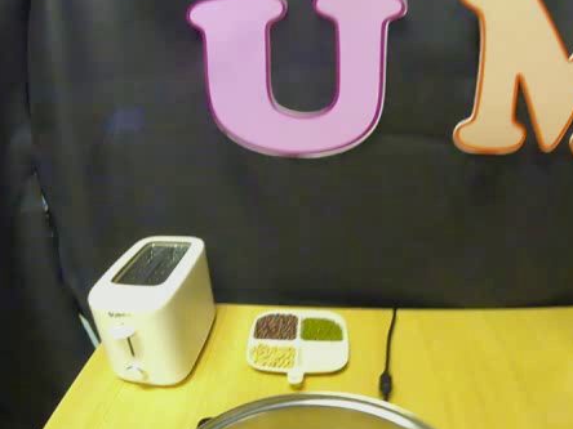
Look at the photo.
How far is the worktop at (546, 414) from where the picture was taken?
=> About 15.0 in from the camera.
How far into the scene is the spot at pixel (302, 138), counting from the camera?
=> 23.6 in or so.
does the camera sit more than 12 in from the divided dish at (297, 342)
Reply YES or NO.
=> YES.
Checking: how far is the spot at pixel (275, 77) from the worktop at (546, 414)?
=> Around 24.9 in, point to point.
